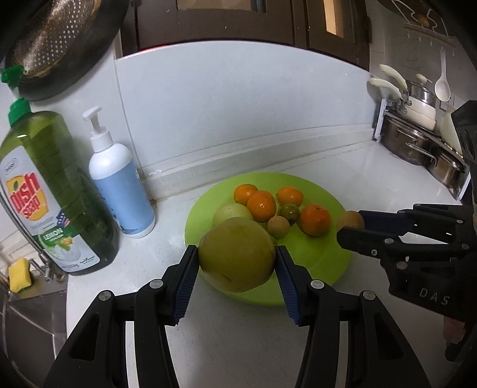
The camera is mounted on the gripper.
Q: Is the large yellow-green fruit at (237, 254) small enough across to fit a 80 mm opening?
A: Yes
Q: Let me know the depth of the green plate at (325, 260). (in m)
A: 0.185 m
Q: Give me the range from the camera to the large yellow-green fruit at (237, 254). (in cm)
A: 9.7 cm
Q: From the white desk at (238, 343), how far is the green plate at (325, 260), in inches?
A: 5.1 in
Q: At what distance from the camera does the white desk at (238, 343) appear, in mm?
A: 136 mm
